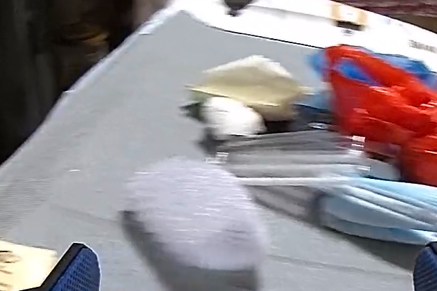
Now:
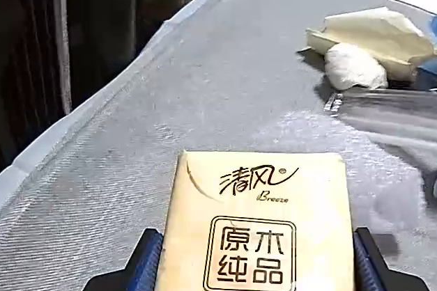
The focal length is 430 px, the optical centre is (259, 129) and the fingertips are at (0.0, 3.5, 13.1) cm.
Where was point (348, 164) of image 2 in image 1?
[222, 209]
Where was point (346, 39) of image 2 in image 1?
[223, 90]
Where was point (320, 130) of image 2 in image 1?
[196, 180]
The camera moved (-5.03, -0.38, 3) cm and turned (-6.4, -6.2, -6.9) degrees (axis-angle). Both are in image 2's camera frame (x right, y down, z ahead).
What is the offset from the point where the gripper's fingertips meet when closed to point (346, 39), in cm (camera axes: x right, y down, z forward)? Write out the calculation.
Same point in image 1: (223, 90)
Lens distortion: small
With the camera's turn undone = (223, 90) rotated by (6.4, 6.2, 6.9) degrees = (277, 40)
Shift in x = 277 − 346 = -69 px
Pixels from centre = 277 − 259 = 18 px
Depth = (focal length × move right − pixels from centre × move ahead) ÷ shift = (430 × (-5.03) − 18 × 3) ÷ (-69) = (-2162.9 − 54) ÷ (-69) = -2216.9 ÷ (-69) = 32.1 cm
Right of the camera ≈ 6.7 cm
Down from the camera ≈ -6.9 cm
From the fingertips = (right, down, depth) − fingertips = (6.7, -6.9, 32.1) − (0.0, 3.5, 13.1) = (6.7, -10.4, 19.0) cm
Between the fingers? no
